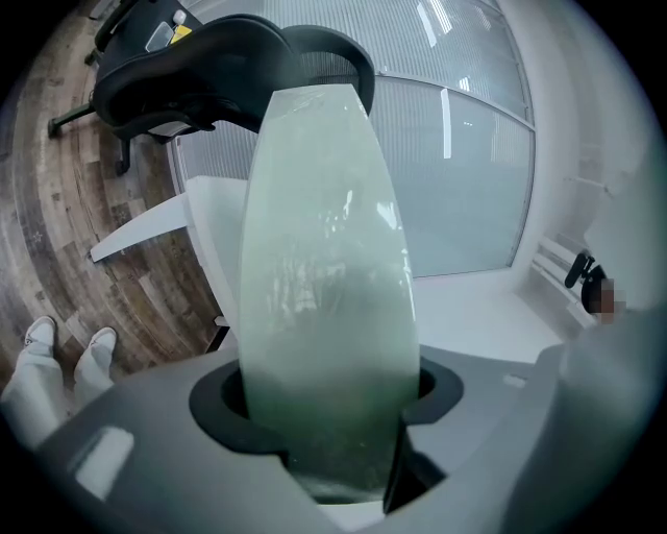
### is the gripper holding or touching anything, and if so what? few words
no clear object, just its pale translucent fingers

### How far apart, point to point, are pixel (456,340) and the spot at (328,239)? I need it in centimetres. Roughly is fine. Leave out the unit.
119

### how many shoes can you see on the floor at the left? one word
Two

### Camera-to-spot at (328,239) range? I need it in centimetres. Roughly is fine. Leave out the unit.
7

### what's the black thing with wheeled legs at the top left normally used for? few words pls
sitting on

